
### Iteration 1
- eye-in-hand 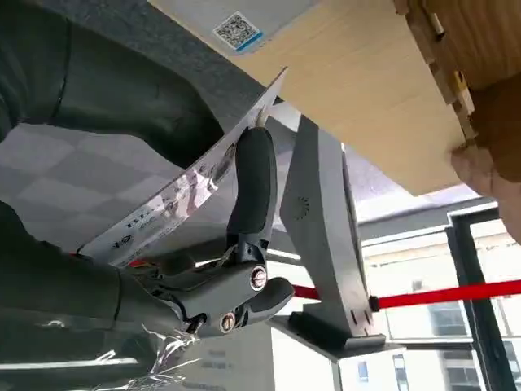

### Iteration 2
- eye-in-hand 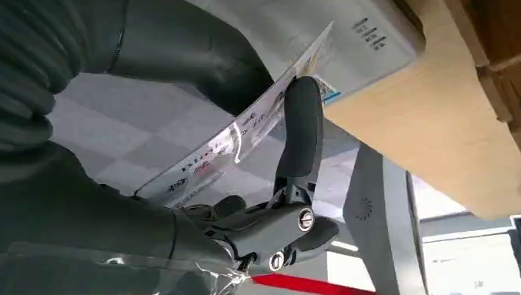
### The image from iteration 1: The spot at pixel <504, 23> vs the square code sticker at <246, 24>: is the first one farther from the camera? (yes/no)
No

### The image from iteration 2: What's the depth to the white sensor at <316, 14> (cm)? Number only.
15

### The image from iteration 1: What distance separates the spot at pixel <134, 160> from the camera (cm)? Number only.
217

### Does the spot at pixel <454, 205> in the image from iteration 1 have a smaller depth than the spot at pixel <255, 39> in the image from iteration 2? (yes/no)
No

